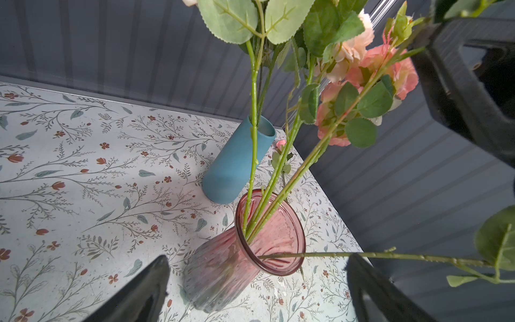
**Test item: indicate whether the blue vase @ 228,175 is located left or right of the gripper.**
left

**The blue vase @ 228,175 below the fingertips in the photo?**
no

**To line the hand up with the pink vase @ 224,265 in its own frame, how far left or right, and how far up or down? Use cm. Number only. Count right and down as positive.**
(-4.5, 14.0)

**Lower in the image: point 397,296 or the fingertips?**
point 397,296

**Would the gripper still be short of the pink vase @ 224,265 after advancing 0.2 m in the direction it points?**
no

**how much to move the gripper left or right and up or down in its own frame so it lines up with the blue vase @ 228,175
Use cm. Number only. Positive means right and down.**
(-6.3, 11.5)

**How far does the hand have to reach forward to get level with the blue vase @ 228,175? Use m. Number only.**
0.275

